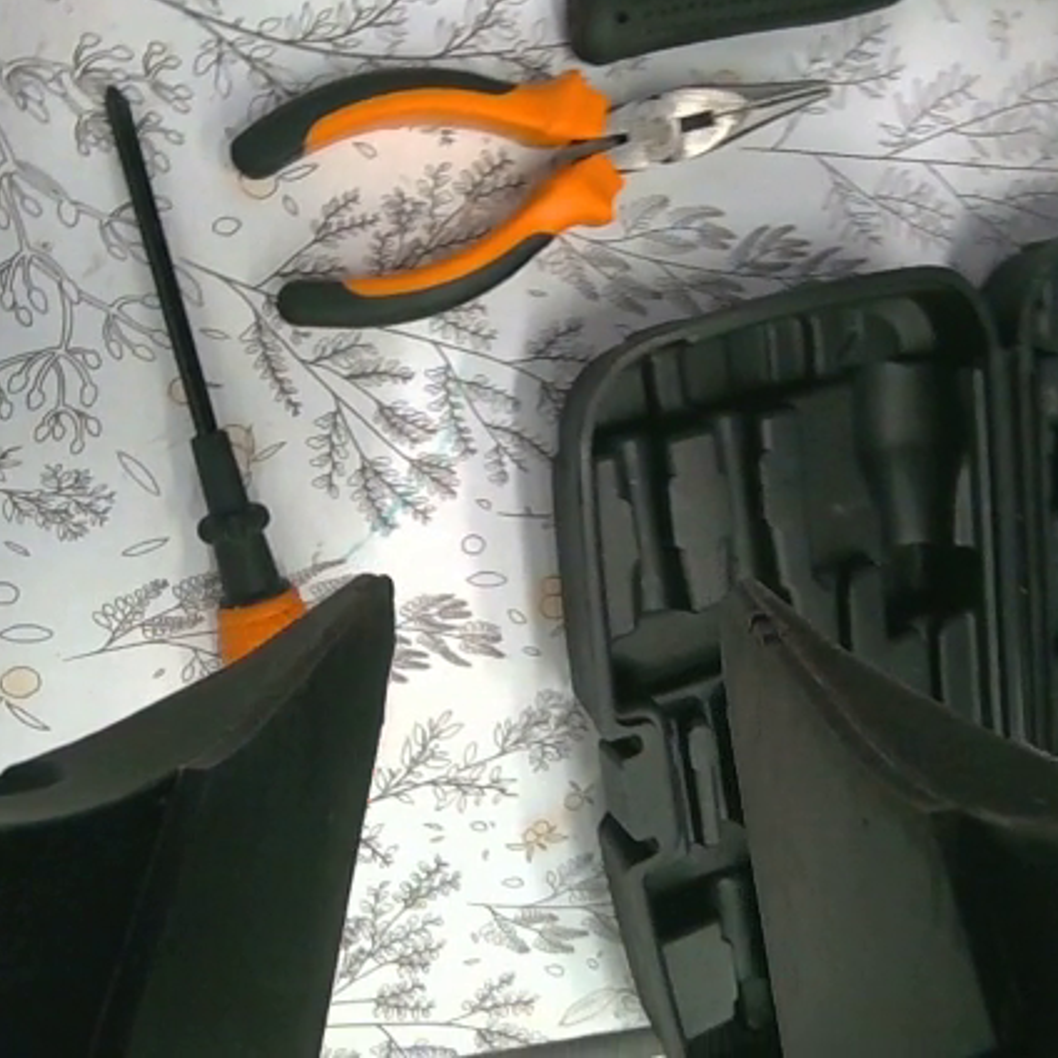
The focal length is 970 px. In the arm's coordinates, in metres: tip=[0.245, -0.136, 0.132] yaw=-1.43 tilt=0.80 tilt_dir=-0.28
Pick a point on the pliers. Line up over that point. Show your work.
Pliers: at (679, 123)
Where the gripper would land: (382, 472)
Gap right in the image ≈ 0.079 m
Gap up in the image ≈ 0.092 m
Image right, in the arm's axes = (cos(yaw), sin(yaw)) = (cos(-1.43), sin(-1.43)) = (0.140, -0.990)
Image up, in the arm's axes = (-sin(yaw), cos(yaw)) = (0.990, 0.140)
Move = gap right * image right + gap up * image up = 0.079 * (0.140, -0.990) + 0.092 * (0.990, 0.140) = (0.102, -0.065) m
Target = tip + move = (0.245, -0.136) + (0.102, -0.065) = (0.347, -0.201) m
Length of the move = sqrt(0.102^2 + (-0.065)^2) = 0.121 m
Lined up already (within 0.02 m)? 0.121 >= 0.02, so no
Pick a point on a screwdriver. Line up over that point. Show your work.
Screwdriver: at (258, 607)
Where the gripper would land: (382, 472)
Gap right in the image ≈ -0.034 m
Gap up in the image ≈ -0.028 m
Image right, in the arm's axes = (cos(yaw), sin(yaw)) = (cos(-1.43), sin(-1.43)) = (0.140, -0.990)
Image up, in the arm's axes = (-sin(yaw), cos(yaw)) = (0.990, 0.140)
Move = gap right * image right + gap up * image up = -0.034 * (0.140, -0.990) + (-0.028) * (0.990, 0.140) = (-0.032, 0.030) m
Target = tip + move = (0.245, -0.136) + (-0.032, 0.030) = (0.213, -0.106) m
Length of the move = sqrt((-0.032)^2 + 0.030^2) = 0.044 m
Lined up already (within 0.02 m)? 0.044 >= 0.02, so no
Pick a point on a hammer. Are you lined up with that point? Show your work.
Hammer: at (625, 16)
Where the gripper would land: (382, 472)
Gap right in the image ≈ 0.061 m
Gap up in the image ≈ 0.118 m
Image right, in the arm's axes = (cos(yaw), sin(yaw)) = (cos(-1.43), sin(-1.43)) = (0.140, -0.990)
Image up, in the arm's axes = (-sin(yaw), cos(yaw)) = (0.990, 0.140)
Move = gap right * image right + gap up * image up = 0.061 * (0.140, -0.990) + 0.118 * (0.990, 0.140) = (0.125, -0.044) m
Target = tip + move = (0.245, -0.136) + (0.125, -0.044) = (0.370, -0.180) m
Length of the move = sqrt(0.125^2 + (-0.044)^2) = 0.133 m
Lined up (within 0.02 m)? 0.133 >= 0.02, so no
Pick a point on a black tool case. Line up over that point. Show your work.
Black tool case: at (1024, 490)
Where the gripper would land: (382, 472)
Gap right in the image ≈ 0.197 m
Gap up in the image ≈ -0.013 m
Image right, in the arm's axes = (cos(yaw), sin(yaw)) = (cos(-1.43), sin(-1.43)) = (0.140, -0.990)
Image up, in the arm's axes = (-sin(yaw), cos(yaw)) = (0.990, 0.140)
Move = gap right * image right + gap up * image up = 0.197 * (0.140, -0.990) + (-0.013) * (0.990, 0.140) = (0.015, -0.197) m
Target = tip + move = (0.245, -0.136) + (0.015, -0.197) = (0.260, -0.333) m
Length of the move = sqrt(0.015^2 + (-0.197)^2) = 0.198 m
Lined up already (within 0.02 m)? 0.198 >= 0.02, so no
